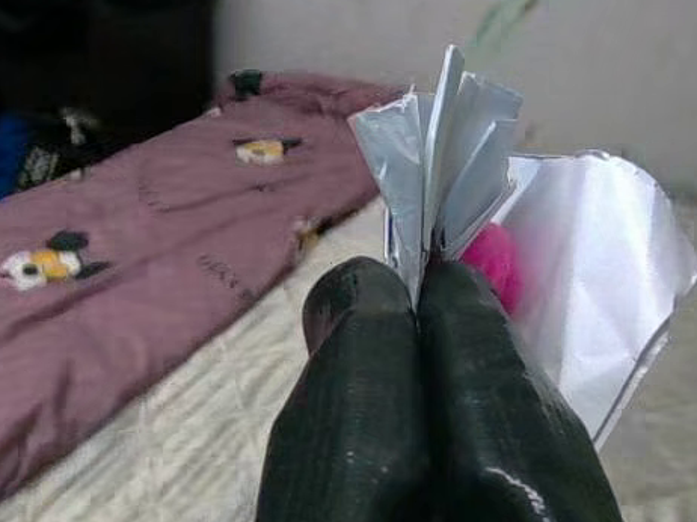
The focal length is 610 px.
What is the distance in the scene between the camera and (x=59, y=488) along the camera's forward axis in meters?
0.527

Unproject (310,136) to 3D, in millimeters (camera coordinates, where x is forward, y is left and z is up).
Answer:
(1185, 74, 241)

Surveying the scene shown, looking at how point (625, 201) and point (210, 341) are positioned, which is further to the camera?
point (210, 341)

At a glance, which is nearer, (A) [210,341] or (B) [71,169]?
(A) [210,341]

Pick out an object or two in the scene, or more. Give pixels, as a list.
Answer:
- stained pale wall [598, 38]

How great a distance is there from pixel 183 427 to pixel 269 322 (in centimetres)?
18.5

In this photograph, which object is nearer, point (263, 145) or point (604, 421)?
point (604, 421)

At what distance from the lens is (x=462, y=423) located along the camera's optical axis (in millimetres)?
62

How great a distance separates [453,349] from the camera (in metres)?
0.071

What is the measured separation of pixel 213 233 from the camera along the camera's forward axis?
86.4 centimetres

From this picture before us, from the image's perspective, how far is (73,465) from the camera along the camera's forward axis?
0.548m

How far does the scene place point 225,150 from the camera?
1.119 meters

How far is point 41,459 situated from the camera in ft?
1.759

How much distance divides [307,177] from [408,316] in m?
0.970

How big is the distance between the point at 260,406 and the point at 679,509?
0.396 meters

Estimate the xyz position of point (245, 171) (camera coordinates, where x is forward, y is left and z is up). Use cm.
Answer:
(104.5, 17.6, 15.3)

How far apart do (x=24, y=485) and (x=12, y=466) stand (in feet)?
0.071

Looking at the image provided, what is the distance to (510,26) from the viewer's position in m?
1.143
